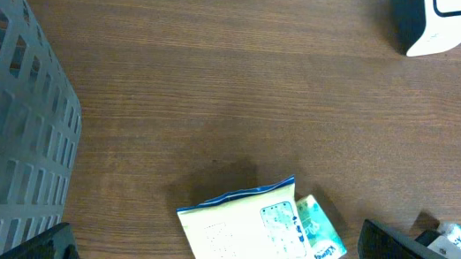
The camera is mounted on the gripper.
| the grey slotted basket located at (9, 107) sideways distance from gripper | Left 138 millimeters |
| forward distance from the jaw tips along the tool axis to the grey slotted basket located at (9, 107) | 105 millimeters |
